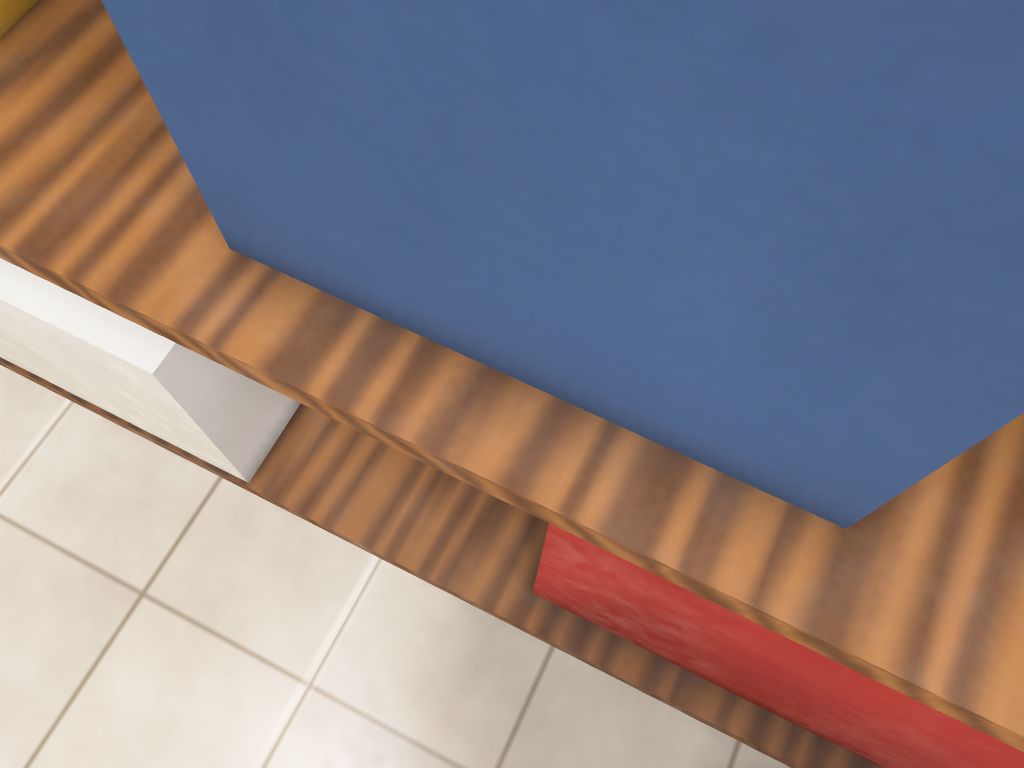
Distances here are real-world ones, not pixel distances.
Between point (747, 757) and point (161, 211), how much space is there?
1.075m

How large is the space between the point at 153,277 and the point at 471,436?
25.0cm

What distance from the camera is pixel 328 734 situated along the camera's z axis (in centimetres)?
119.7

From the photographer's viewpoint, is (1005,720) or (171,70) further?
(1005,720)

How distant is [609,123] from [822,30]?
88 millimetres

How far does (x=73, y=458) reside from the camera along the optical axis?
4.464ft

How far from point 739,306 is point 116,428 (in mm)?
1277

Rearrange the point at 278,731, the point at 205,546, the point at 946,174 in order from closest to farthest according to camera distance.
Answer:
1. the point at 946,174
2. the point at 278,731
3. the point at 205,546

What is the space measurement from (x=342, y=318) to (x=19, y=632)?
3.343 ft

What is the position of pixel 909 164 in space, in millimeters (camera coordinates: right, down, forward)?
(125, -69, 261)

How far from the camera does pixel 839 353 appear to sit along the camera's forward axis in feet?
1.183

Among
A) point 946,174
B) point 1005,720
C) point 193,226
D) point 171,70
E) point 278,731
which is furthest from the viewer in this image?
point 278,731

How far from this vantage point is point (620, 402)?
1.649 ft

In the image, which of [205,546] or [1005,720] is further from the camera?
[205,546]

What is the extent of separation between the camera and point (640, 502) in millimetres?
512

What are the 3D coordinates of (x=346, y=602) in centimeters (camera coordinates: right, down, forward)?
(-25.5, 33.7, 127.5)

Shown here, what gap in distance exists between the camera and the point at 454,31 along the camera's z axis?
30.3 cm

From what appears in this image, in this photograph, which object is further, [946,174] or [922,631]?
[922,631]

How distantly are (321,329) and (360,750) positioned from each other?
0.852 metres

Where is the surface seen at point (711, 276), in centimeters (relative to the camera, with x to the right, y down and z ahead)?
(8.6, -4.6, 35.6)

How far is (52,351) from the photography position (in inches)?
34.44

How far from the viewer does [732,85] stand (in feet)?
0.874

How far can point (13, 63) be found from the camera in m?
0.648
